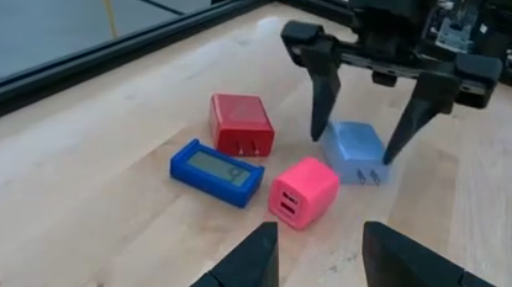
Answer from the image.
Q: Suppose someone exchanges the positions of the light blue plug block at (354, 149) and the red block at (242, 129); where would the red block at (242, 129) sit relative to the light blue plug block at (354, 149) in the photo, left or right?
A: Right.
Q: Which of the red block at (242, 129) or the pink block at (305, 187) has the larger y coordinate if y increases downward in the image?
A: The pink block.
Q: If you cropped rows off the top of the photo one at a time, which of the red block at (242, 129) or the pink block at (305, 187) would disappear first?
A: The red block.
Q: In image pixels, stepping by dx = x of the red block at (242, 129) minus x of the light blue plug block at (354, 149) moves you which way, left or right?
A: Left.
